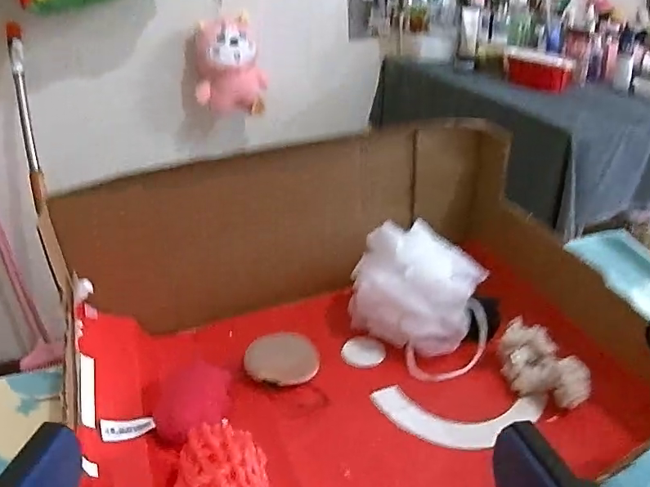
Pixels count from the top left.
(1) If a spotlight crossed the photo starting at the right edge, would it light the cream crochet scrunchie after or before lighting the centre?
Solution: Before.
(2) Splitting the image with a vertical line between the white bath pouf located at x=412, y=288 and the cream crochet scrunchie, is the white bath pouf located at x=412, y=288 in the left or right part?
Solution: Left.
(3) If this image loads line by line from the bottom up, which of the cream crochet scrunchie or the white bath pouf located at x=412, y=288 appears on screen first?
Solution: The cream crochet scrunchie.
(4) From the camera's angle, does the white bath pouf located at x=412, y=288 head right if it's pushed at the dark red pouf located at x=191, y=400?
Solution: No.
